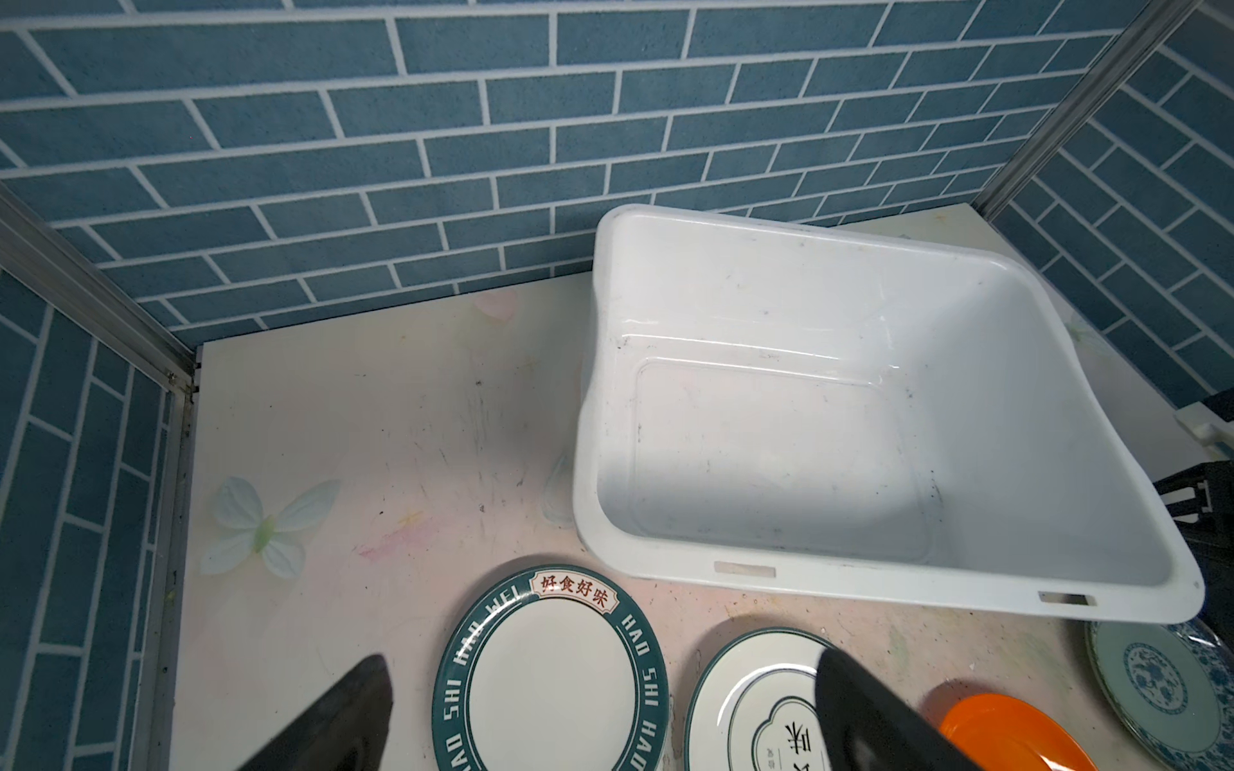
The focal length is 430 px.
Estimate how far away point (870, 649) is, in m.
0.387
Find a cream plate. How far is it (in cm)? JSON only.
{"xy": [752, 724], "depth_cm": 34.9}
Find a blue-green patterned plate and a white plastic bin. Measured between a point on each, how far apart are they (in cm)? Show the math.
Blue-green patterned plate: pixel (550, 694), depth ≈ 34.4 cm
White plastic bin: pixel (846, 429), depth ≈ 48.6 cm
Gap across the image ≈ 37.1 cm
Depth gap = 48.6 - 34.4 = 14.2 cm
Total distance = √(gap across the image² + depth gap²) = √(37.1² + 14.2²) = 39.7 cm
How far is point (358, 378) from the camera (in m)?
0.463
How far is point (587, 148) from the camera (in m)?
0.448
